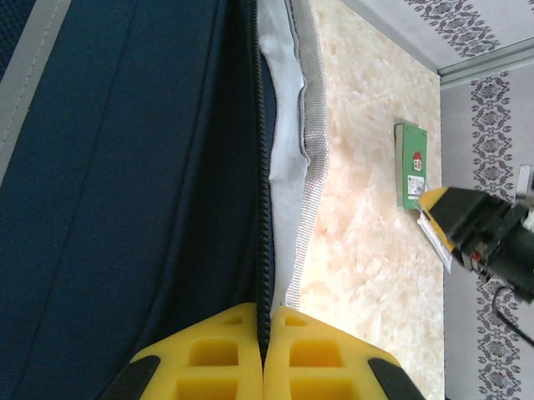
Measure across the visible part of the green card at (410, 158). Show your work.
Physical size ≈ 15.4 cm
Edge pixels: (410, 122), (410, 210)
Size in pixels = 210 − 122 = 88 px
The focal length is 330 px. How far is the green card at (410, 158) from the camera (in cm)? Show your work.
Depth = focal length × physical size ÷ size in pixels = 330 × 15.4 ÷ 88 = 57.8 cm
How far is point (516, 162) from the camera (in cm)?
65.8
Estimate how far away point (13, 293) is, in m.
0.088
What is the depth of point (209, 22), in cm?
11.2
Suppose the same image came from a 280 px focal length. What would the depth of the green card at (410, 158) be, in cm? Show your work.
Depth = focal length × physical size ÷ size in pixels = 280 × 15.4 ÷ 88 = 49.0 cm
